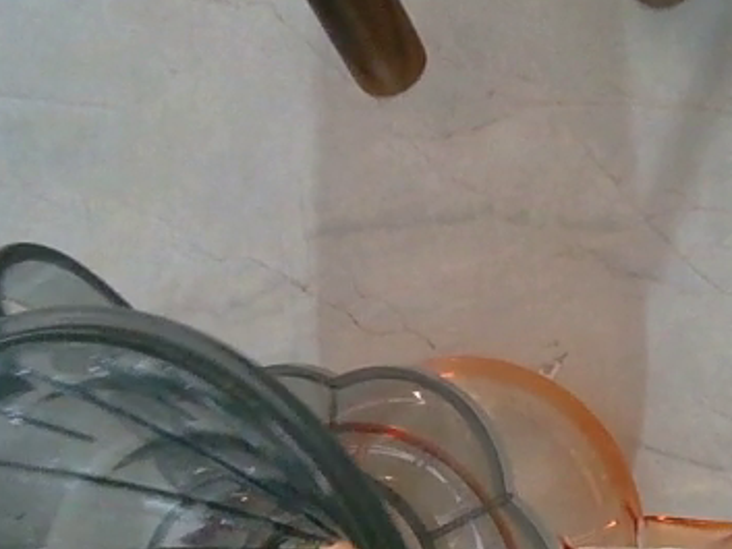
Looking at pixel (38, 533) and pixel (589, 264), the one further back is pixel (589, 264).
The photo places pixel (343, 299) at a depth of 27.4 centimeters.
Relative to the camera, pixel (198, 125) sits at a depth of 30.6 centimeters.
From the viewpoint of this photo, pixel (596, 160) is 24.3 centimeters away.
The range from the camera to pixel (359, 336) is 27.0 centimeters.
